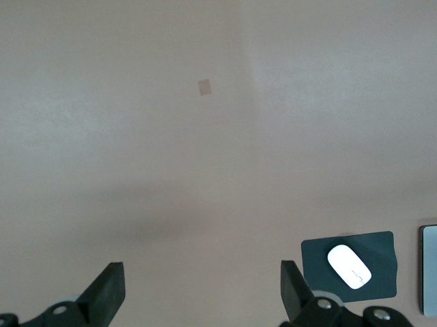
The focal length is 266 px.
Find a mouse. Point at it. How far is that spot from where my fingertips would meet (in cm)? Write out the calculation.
Where the fingertips would meet: pixel (203, 266), depth ≈ 16.4 cm
Mouse: pixel (349, 265), depth ≈ 56.7 cm
Forward = object depth − fingertip depth = 56.7 − 16.4 = 40.3 cm
Right of the fingertips ≈ 28.8 cm
Down from the fingertips ≈ 15.3 cm
Straight-line distance = √(forward² + right² + down²) = √(40.3² + 28.8² + 15.3²) = 51.8 cm
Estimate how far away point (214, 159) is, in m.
0.562
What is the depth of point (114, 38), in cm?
53.1
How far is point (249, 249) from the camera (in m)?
0.588
